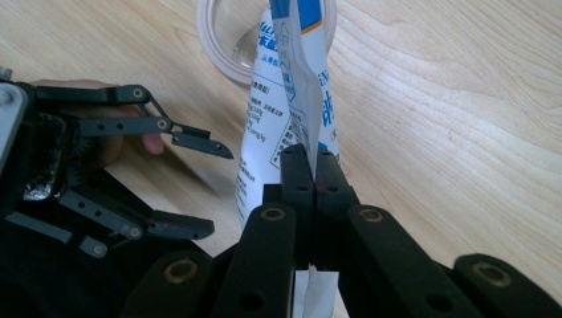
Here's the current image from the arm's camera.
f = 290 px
Give me the depth of the surface at column 320, row 255. [inches] Leave out the unit.
3.3

From where this photo was taken, how far away is the surface at column 119, row 76? [inches] Leave out the unit.
10.1

Report the point-to-point distance between the surface at column 182, row 110 and the surface at column 119, row 76. [inches] Leave out the unit.
2.6

In this photo, does the surface at column 57, row 110 lie less than 9.4 inches from the point the shot was taken from? (Y/N)
Y

For this image, determine the depth of the surface at column 182, row 110. [inches] Leave out the unit.
10.1

Please report the distance between the lens and the surface at column 382, row 118. [inches] Leave out the unit.
9.8

